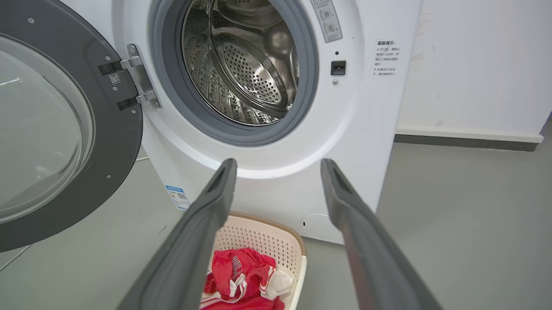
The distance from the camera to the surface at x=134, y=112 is 46.3 cm.
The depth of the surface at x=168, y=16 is 39.3 cm.
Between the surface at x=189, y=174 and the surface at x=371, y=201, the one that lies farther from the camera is the surface at x=189, y=174.
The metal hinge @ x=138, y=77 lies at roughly 45.6 cm from the camera.
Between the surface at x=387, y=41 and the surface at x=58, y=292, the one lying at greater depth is the surface at x=58, y=292.
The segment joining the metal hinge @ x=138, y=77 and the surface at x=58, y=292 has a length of 65.7 cm.
